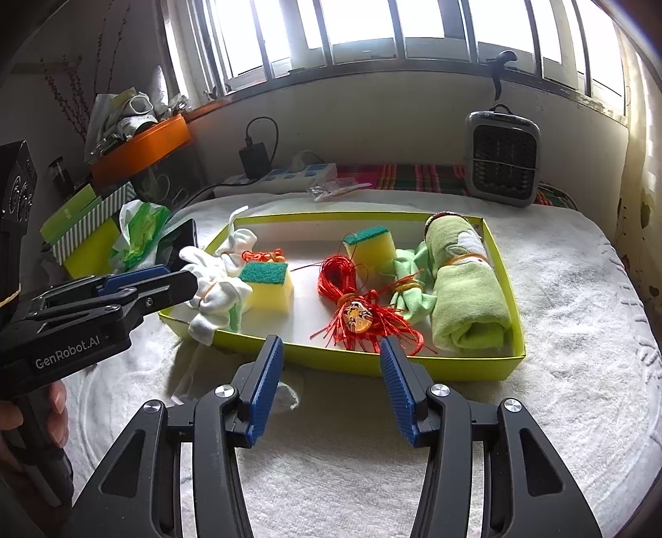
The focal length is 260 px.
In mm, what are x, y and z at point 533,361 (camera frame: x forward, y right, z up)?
(133, 149, -61)

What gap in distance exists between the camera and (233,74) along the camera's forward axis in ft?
1.755

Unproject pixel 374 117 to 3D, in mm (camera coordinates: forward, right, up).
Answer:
(414, 87, 307)

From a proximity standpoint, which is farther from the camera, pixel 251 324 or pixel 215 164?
pixel 215 164

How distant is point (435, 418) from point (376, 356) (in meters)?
0.065

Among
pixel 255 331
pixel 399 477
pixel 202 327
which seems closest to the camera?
pixel 399 477

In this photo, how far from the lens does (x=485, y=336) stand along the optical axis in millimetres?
133

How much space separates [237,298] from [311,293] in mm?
67

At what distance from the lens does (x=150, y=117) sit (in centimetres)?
39.6

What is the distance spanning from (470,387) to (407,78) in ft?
1.579

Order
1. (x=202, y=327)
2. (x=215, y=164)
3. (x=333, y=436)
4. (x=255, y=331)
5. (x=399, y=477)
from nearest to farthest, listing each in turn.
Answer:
1. (x=399, y=477)
2. (x=333, y=436)
3. (x=202, y=327)
4. (x=255, y=331)
5. (x=215, y=164)

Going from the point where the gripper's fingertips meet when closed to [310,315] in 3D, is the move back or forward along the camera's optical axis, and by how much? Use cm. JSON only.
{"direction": "forward", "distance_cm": 7.0}

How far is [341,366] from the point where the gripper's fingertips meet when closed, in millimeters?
30

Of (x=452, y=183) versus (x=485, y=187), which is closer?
(x=485, y=187)

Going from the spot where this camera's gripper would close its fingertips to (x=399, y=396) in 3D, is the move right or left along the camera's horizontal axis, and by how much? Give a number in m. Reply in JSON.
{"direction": "right", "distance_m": 0.024}

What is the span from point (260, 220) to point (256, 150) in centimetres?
23.8

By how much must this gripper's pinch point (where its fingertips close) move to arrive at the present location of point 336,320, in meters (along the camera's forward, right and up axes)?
(0.056, 0.004, 0.005)

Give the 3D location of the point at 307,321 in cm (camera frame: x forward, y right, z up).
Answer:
(19.6, -1.7, -3.4)

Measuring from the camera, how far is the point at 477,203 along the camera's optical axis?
30.1 centimetres

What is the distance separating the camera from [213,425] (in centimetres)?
6.0

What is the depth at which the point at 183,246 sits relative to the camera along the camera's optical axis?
0.311 m

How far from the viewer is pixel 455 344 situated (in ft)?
0.472

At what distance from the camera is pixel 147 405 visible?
0.204ft

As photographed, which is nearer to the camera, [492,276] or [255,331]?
[492,276]

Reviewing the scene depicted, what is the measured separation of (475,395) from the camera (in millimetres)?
131

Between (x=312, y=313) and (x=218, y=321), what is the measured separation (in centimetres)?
7.4

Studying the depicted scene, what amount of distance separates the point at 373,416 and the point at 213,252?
0.225 metres
